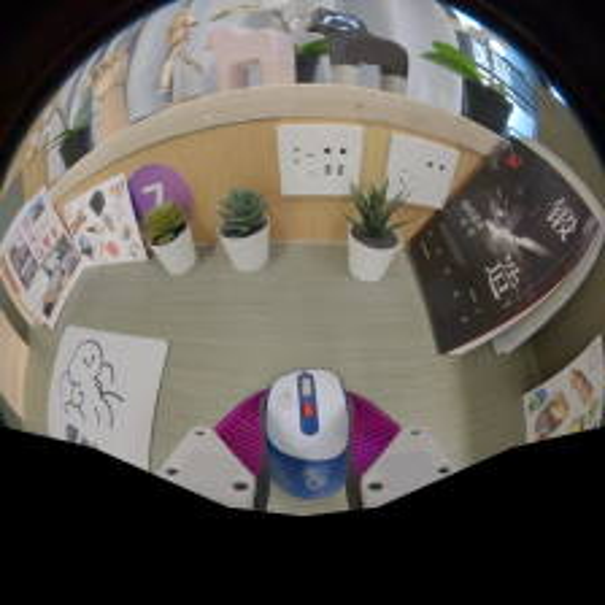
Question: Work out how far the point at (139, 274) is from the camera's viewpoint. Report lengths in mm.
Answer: Around 295 millimetres.

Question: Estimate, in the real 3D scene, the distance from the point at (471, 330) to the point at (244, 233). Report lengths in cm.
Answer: Roughly 26.1 centimetres.

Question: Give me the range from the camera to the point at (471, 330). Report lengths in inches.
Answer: Its depth is about 7.3 inches.

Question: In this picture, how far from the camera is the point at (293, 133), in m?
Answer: About 0.195 metres from the camera.

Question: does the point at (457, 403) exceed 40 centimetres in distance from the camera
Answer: no

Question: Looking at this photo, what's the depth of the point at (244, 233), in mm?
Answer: Roughly 254 millimetres.

